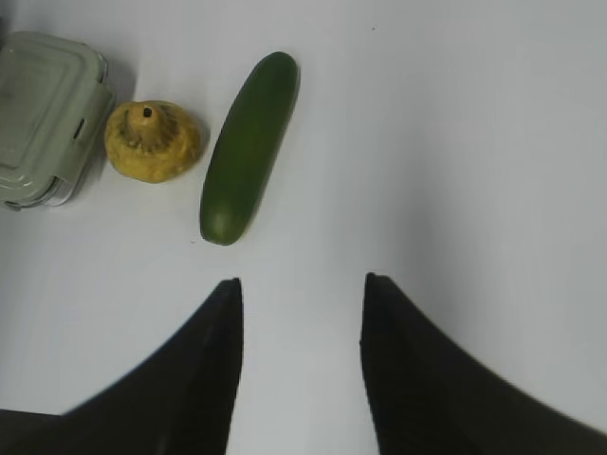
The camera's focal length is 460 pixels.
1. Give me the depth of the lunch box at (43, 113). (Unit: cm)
37.8 cm
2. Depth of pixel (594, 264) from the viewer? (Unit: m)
0.354 m
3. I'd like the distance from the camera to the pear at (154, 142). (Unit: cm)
35.7 cm
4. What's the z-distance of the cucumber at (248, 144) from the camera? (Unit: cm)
37.4 cm
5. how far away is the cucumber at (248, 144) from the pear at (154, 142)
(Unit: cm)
7.2 cm
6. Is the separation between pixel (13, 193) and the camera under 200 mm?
no
